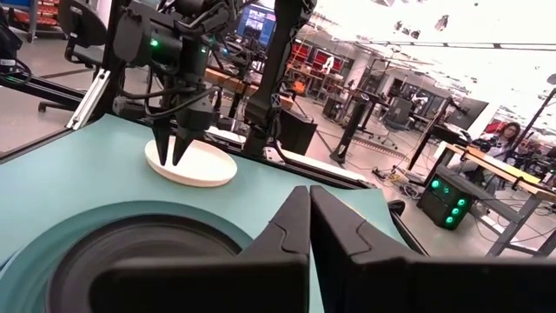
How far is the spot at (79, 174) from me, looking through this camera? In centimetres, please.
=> 42.9 centimetres
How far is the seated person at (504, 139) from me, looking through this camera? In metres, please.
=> 3.353 metres
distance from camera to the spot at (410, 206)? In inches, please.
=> 129.4 inches
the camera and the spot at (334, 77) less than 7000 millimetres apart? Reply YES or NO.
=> YES
